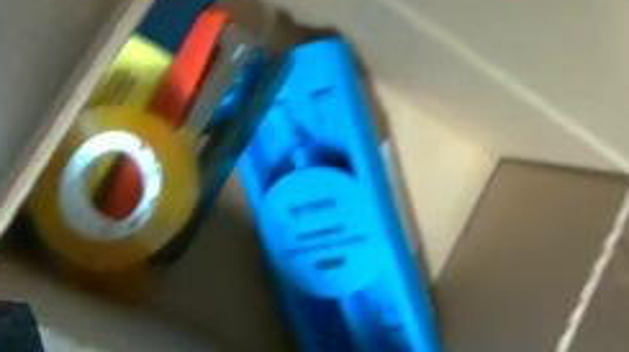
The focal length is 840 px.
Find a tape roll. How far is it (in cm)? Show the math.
Pixel: (101, 237)
Edges: (70, 263), (164, 122)
Size in the image = sqrt((164 - 70)^2 + (263 - 122)^2) = 169 px
True size ≈ 5.8 cm
Distance from the camera = focal length * true size / size in the image = 840 * 5.8 / 169 = 28.8 cm
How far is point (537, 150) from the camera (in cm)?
34.9
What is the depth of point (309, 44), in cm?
33.2
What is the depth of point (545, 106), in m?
0.300
